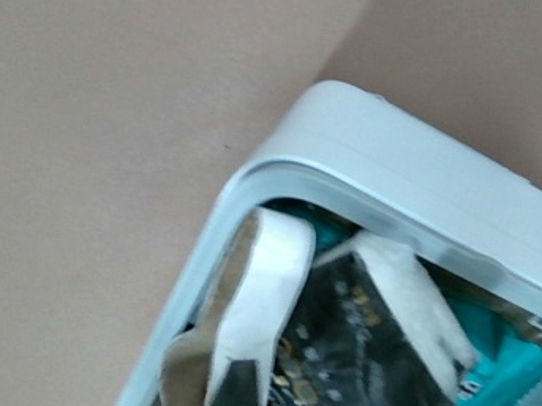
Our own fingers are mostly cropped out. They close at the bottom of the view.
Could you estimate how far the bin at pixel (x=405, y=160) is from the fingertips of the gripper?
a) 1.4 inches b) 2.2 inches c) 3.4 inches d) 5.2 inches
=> c) 3.4 inches
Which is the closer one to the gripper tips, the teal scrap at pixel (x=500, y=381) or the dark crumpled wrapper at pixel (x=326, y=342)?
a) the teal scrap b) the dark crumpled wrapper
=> b) the dark crumpled wrapper
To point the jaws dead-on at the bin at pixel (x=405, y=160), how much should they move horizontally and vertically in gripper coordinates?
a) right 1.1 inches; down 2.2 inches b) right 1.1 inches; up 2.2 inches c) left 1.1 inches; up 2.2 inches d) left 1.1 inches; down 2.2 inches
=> b) right 1.1 inches; up 2.2 inches
